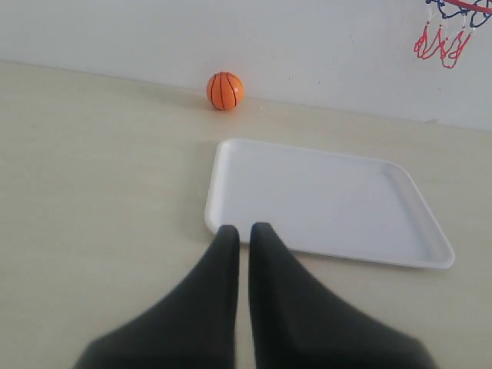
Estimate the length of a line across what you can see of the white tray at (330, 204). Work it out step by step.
Physical span: about 26.4 cm
Opposite edges: (210, 186), (435, 220)
Apparent span = sqrt((435 - 210)^2 + (220 - 186)^2) = 228 px
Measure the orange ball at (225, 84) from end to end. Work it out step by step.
Physical span: about 5.8 cm
Opposite edges: (225, 71), (225, 109)
Apparent span = 109 - 71 = 38 px
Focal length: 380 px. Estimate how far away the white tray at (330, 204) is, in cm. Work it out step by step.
Distance from the camera = focal length * physical span / apparent span = 380 * 26.4 / 228 = 44.0 cm
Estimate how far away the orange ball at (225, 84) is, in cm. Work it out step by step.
Distance from the camera = focal length * physical span / apparent span = 380 * 5.8 / 38 = 58.0 cm
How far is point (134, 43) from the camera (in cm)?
62.2
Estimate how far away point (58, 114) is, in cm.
52.8
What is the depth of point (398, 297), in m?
0.35
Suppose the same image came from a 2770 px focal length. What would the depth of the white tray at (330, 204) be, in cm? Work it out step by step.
Distance from the camera = focal length * physical span / apparent span = 2770 * 26.4 / 228 = 320.7 cm
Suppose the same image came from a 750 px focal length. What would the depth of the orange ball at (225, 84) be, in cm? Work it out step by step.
Distance from the camera = focal length * physical span / apparent span = 750 * 5.8 / 38 = 114.5 cm
